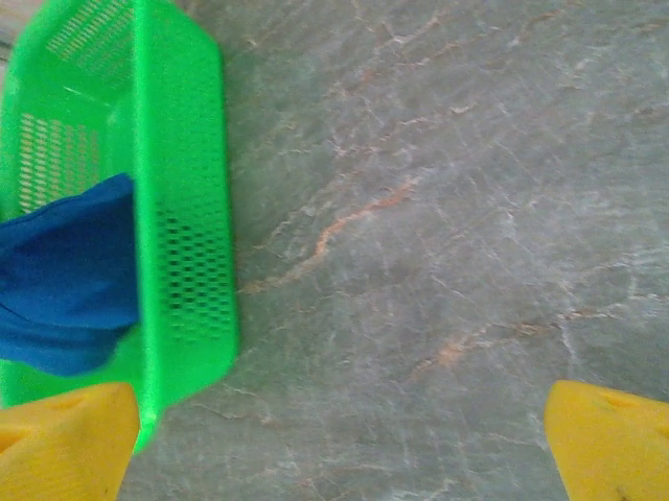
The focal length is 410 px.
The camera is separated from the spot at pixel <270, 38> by 33.4 cm.
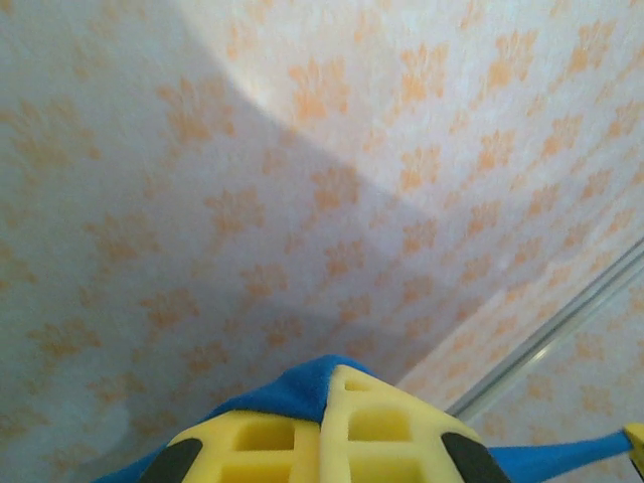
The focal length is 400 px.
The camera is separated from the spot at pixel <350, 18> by 28.0 cm.
